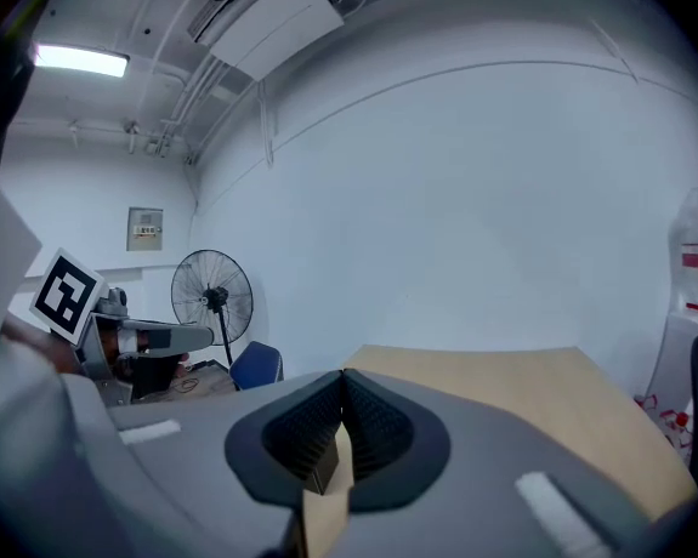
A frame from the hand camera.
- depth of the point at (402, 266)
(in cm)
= 81
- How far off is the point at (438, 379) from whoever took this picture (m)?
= 0.53
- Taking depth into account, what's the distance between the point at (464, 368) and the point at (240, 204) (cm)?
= 194
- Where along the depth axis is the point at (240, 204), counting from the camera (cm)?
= 146
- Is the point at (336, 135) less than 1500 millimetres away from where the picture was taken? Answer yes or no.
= Yes
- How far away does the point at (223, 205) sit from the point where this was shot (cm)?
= 165
